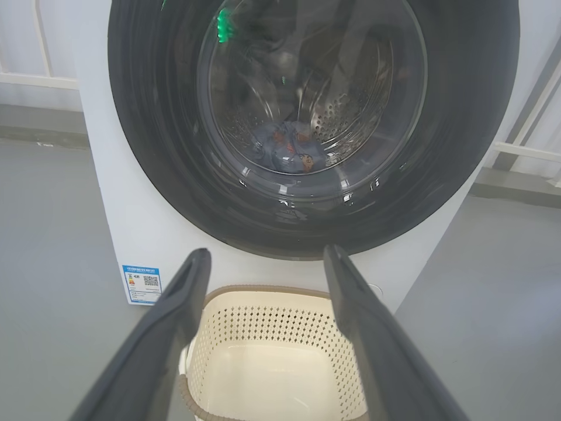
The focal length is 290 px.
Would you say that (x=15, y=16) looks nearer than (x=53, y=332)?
No

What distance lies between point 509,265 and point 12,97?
191.6 cm

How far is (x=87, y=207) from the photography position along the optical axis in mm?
823

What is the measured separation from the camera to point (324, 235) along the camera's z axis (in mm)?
435

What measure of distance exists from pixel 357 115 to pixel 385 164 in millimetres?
88

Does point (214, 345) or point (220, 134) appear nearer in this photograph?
point (220, 134)

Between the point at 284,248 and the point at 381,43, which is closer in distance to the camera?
the point at 381,43

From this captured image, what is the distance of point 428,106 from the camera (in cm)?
36.2

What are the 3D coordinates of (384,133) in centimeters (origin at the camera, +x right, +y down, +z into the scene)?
(15.8, -11.7, 43.3)

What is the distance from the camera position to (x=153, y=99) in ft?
1.091

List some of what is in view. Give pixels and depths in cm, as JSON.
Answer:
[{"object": "perforated steel drum", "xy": [340, 110], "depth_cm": 44.7}]

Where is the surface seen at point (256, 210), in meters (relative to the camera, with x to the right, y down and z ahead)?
(-0.035, 0.001, 0.425)

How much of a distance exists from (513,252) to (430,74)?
3.097 ft

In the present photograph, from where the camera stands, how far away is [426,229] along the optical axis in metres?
0.501

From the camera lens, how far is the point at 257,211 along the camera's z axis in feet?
1.396

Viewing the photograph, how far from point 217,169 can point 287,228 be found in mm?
135

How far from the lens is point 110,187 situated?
418 mm

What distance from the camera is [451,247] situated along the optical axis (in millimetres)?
957
